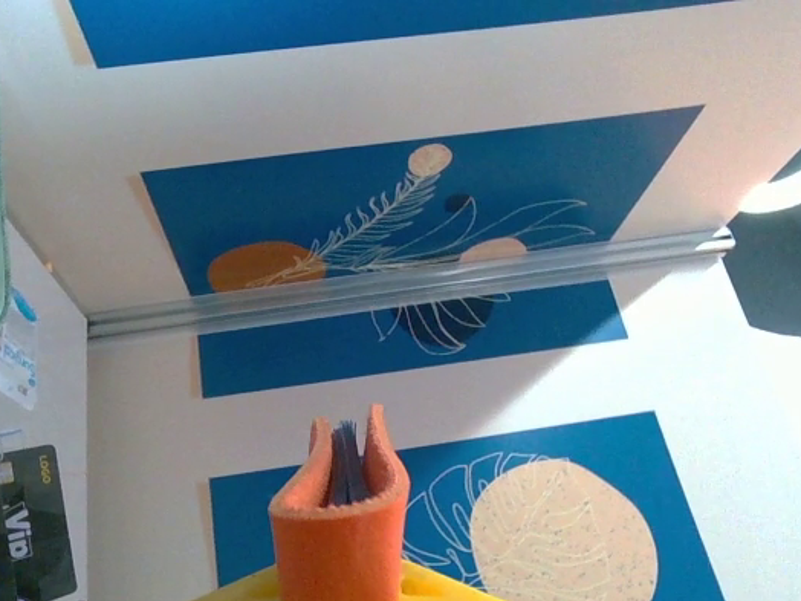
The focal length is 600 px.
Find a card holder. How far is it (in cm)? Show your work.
Location: (343, 528)
Endpoints: (278, 569), (401, 569)
Apparent size = 401 - 278 = 123 px
Physical size ≈ 1.2 cm
Depth = focal length * physical size / apparent size = 600 * 1.2 / 123 = 5.9 cm
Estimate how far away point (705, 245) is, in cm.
92.0
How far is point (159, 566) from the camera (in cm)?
73.1
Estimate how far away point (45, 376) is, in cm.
60.5
